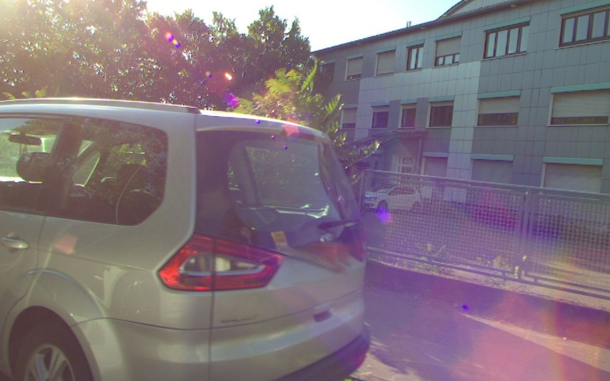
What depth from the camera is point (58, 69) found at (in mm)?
30349

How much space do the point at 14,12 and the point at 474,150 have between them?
26.1m

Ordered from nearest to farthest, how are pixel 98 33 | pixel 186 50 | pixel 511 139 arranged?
pixel 511 139 < pixel 98 33 < pixel 186 50

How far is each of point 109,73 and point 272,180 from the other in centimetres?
3044

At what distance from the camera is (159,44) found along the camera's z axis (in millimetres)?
33027

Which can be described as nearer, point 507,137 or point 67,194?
point 67,194

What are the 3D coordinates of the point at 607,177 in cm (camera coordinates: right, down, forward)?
(1228, -51, 2056)

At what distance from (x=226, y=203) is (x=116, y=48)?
30303mm

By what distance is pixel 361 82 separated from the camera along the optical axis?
115 feet

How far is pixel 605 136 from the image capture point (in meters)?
20.8

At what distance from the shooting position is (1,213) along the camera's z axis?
111 inches

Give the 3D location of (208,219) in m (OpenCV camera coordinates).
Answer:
(-0.41, 0.12, 2.19)

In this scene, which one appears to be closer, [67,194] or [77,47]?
[67,194]

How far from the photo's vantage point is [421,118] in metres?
29.9

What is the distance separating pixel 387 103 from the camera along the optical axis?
32556 millimetres

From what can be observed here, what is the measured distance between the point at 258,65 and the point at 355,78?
8.18 m

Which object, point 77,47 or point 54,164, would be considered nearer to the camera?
point 54,164

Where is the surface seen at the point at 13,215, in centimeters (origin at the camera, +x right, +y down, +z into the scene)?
(-152, 13, 271)

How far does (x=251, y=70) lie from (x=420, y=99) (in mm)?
12201

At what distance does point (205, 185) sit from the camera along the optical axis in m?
2.25

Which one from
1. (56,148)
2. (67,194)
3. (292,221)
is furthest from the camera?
(292,221)

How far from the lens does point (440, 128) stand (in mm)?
28464

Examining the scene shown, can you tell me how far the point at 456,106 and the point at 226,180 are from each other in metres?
27.0
